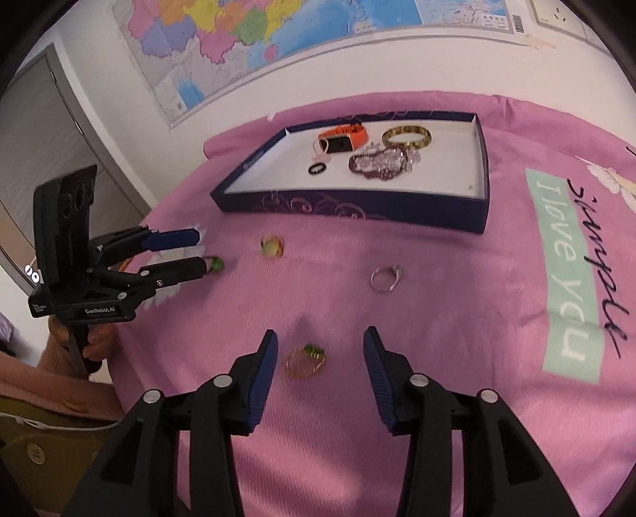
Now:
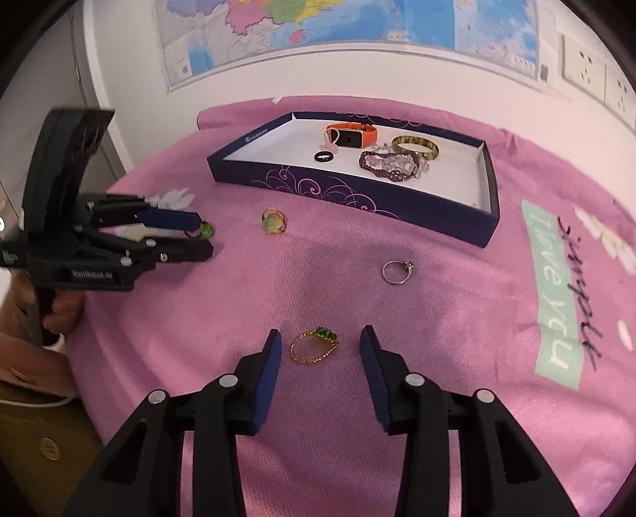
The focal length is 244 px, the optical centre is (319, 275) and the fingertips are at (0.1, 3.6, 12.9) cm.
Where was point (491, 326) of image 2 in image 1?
[488, 324]
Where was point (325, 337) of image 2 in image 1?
[314, 354]
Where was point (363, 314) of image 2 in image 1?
[352, 327]
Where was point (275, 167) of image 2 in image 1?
[267, 194]
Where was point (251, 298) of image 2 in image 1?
[255, 321]
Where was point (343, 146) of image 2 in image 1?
[335, 153]
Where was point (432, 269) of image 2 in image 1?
[423, 270]
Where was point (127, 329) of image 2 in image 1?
[159, 359]
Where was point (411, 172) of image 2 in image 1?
[400, 167]
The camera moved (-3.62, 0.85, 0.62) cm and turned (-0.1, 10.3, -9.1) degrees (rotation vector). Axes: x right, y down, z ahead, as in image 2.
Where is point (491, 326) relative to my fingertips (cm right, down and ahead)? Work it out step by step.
Match in image 1: (488, 324)
Lens distortion: too large to triangulate
Depth ~ 11.8 cm
Right of the camera ~ 10.4 cm
Down from the camera ~ 3.1 cm
Offset = (right, down, depth) - fingertips = (10.4, 3.1, 11.8) - (0.1, 3.6, 12.9) = (10.3, -0.5, -1.1) cm
If I closed now, would that point be between the fingertips? no
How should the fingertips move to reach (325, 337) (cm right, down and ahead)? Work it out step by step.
Match in image 1: (314, 354)
Lens distortion: small
Corrected for the turn = (314, 354) rotated by (0.1, -10.3, 9.1) degrees = (257, 350)
Disparity in x = 257 - 325 = -68 px
Pixels from centre = 257 - 319 = -62 px
Depth = (focal length * move right - pixels from centre * move ahead) / disparity = (244 * (-3.62) - (-62) * 0.62) / (-68) = (-883.28 - (-38.44)) / (-68) = -844.84 / (-68) = 12.4 cm
Right of the camera = (x - centre x) * depth / focal length = (325 - 319) * 12.4 / 244 = 0.3 cm
Down from the camera = (y - centre y) * depth / focal length = (337 - 275) * 12.4 / 244 = 3.2 cm
Offset = (right, down, depth) - fingertips = (0.3, 3.2, 12.4) - (0.1, 3.6, 12.9) = (0.2, -0.4, -0.5) cm
If I closed now, would that point be between the fingertips? yes
